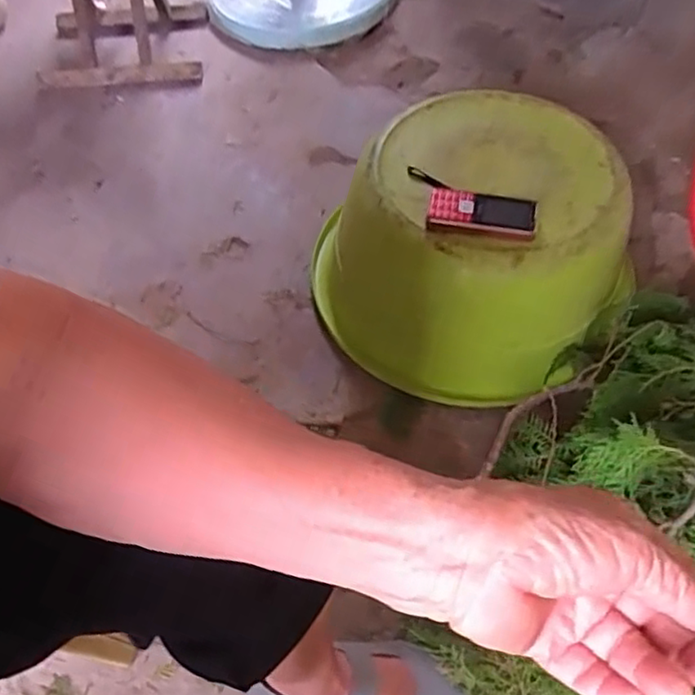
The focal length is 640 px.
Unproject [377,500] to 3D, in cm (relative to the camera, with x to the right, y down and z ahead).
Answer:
(1.1, 5.9, 23.7)

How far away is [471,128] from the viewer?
33.55 inches

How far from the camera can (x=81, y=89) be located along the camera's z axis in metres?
1.223

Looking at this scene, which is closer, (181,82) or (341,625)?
(341,625)

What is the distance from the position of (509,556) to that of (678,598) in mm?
73

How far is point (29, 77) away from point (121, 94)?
19.2 cm

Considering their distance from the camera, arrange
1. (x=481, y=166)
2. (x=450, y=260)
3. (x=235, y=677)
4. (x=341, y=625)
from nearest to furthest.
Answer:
(x=235, y=677) < (x=341, y=625) < (x=450, y=260) < (x=481, y=166)

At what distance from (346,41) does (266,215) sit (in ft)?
1.519

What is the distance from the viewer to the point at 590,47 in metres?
1.255

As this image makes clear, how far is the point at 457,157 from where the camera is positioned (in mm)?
850

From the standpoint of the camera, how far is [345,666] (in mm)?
560

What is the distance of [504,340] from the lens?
2.537 feet

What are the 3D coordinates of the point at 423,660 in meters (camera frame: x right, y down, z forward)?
(0.074, 0.311, 0.595)

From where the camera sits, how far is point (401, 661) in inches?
23.46

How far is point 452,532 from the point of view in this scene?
23.0 cm

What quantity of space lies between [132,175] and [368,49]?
50.5 cm

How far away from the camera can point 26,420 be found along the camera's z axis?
0.820 feet

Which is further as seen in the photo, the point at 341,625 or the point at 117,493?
the point at 341,625

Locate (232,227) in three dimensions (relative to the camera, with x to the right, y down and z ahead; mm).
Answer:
(-185, -180, 1043)

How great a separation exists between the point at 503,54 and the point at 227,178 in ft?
2.023

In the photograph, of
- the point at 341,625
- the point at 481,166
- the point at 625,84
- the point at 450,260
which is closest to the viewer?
the point at 341,625

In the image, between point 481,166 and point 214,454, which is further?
point 481,166

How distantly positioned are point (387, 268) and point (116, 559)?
0.533 metres
